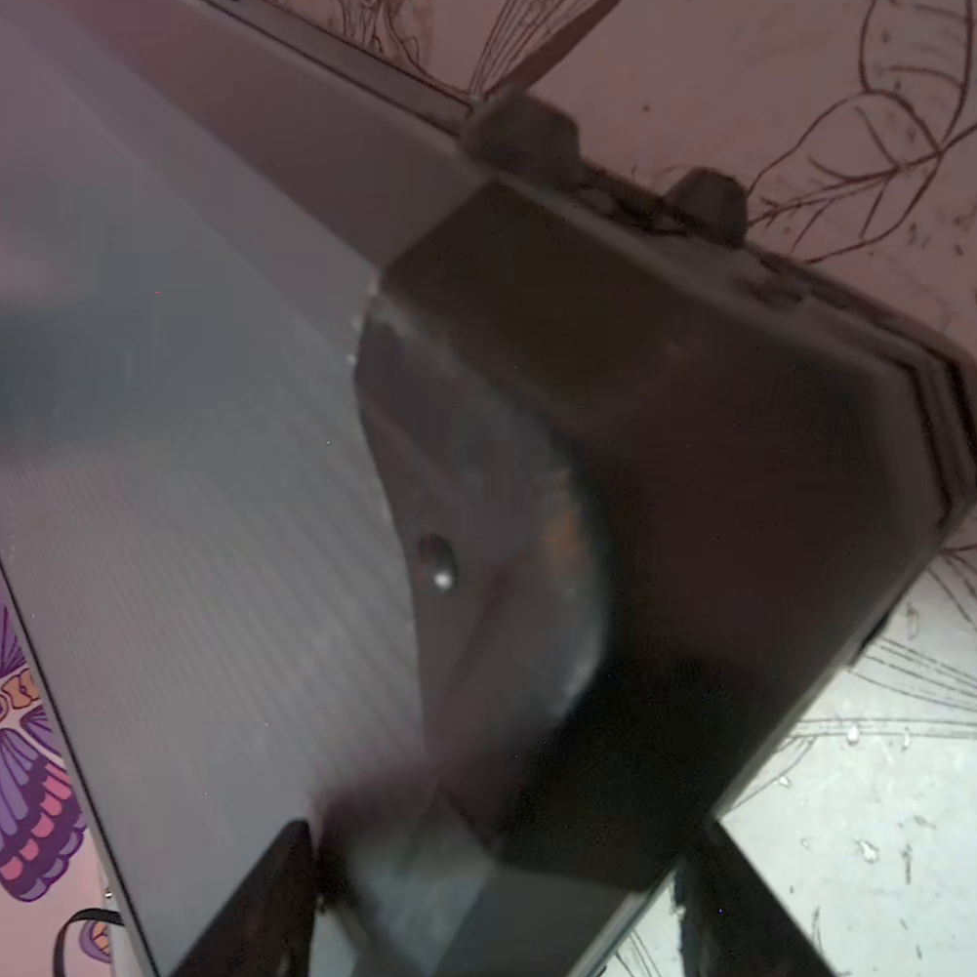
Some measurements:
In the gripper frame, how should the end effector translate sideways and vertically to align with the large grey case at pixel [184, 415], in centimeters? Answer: 5.2 centimeters to the left / 4.9 centimeters up
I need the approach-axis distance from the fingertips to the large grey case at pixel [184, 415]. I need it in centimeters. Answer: 3.9 centimeters
